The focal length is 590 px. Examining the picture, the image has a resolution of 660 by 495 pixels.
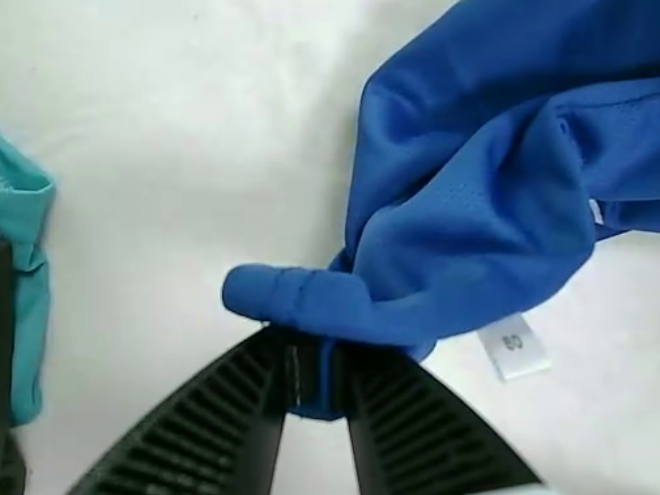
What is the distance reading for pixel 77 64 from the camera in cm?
19.8

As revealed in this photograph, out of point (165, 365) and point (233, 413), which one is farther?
point (165, 365)

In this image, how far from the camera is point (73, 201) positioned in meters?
0.211

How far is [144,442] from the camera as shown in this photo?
9.1 centimetres

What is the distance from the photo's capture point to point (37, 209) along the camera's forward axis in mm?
204

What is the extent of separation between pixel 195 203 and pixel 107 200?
0.103 feet

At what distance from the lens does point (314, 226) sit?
0.660ft

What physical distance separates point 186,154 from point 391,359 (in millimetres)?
117

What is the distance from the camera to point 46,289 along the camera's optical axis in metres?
0.220

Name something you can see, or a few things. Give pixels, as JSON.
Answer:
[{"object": "blue shirt", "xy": [519, 170]}]

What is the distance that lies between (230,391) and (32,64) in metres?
0.152

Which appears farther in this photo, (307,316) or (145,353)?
(145,353)

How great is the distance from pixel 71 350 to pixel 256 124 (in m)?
0.115

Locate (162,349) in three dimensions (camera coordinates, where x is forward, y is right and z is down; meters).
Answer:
(0.224, -0.063, 0.038)

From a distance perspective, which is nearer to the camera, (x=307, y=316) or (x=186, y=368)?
(x=307, y=316)

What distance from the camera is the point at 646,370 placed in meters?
0.198

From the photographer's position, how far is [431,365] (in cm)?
20.9

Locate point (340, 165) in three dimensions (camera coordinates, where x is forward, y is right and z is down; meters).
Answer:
(0.194, 0.003, -0.027)
